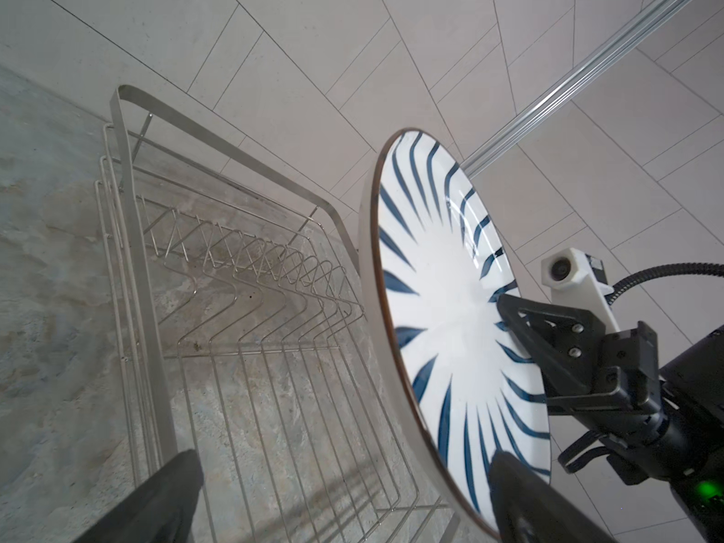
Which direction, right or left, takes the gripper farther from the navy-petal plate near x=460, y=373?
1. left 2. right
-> 1
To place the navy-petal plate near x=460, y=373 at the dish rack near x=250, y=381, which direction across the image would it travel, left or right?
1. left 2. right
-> 1
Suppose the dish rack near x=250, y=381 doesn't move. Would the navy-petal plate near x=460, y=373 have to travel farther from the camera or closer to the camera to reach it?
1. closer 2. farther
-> 2
